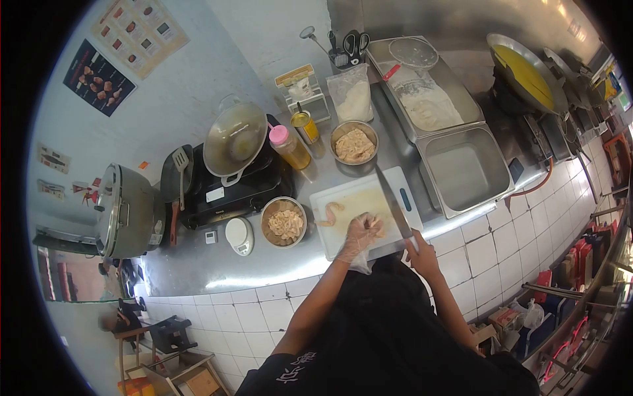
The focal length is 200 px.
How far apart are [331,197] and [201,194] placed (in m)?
0.550

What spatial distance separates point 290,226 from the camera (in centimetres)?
69.2

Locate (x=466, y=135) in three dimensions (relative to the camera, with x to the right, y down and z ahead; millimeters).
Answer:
(480, -223, 605)

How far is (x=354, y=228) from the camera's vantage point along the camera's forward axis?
538 millimetres

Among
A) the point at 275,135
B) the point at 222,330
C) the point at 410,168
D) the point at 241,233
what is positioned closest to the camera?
the point at 275,135

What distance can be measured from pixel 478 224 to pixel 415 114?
1186 mm

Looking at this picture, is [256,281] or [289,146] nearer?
[289,146]

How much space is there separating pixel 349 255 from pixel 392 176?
1.083 feet

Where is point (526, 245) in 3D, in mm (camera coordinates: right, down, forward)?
(1751, 445, 1183)

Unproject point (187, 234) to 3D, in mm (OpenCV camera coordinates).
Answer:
(-786, 203, 851)

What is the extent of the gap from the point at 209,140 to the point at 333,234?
1.889ft

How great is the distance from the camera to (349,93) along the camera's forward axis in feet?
2.182

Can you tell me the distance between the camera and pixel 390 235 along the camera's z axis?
71.9 centimetres

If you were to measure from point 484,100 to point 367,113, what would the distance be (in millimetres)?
714

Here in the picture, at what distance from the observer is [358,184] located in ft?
2.328

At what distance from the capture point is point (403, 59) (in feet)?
2.369

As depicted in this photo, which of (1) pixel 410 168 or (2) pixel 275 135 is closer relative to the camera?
(2) pixel 275 135

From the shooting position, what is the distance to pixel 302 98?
0.652m

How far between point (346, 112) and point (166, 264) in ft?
3.948

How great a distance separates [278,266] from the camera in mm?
710

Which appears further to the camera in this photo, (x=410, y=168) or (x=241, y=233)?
(x=410, y=168)

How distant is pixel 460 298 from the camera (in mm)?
1255

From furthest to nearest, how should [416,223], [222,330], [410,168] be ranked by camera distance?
[222,330], [410,168], [416,223]
